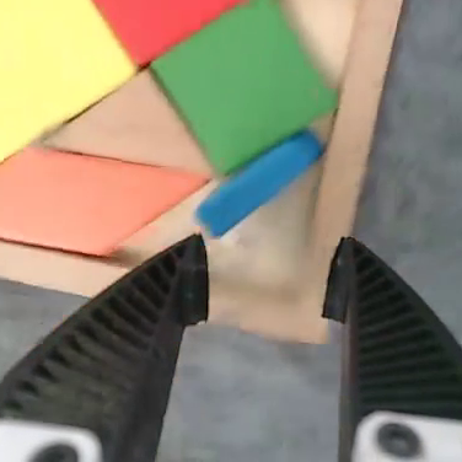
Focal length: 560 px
Q1. width check, the green square vs 6 cm: is it wider
1. No
2. Yes
A1. 1.

Q2. Tell me the distance from the camera to the orange parallelogram.
1. 8 cm
2. 16 cm
3. 4 cm
4. 2 cm
A2. 2.

Q3. Tell me the distance between the yellow triangle seen at (19, 58) and the square wooden tray seen at (383, 57).
1. 20 cm
2. 10 cm
A3. 2.

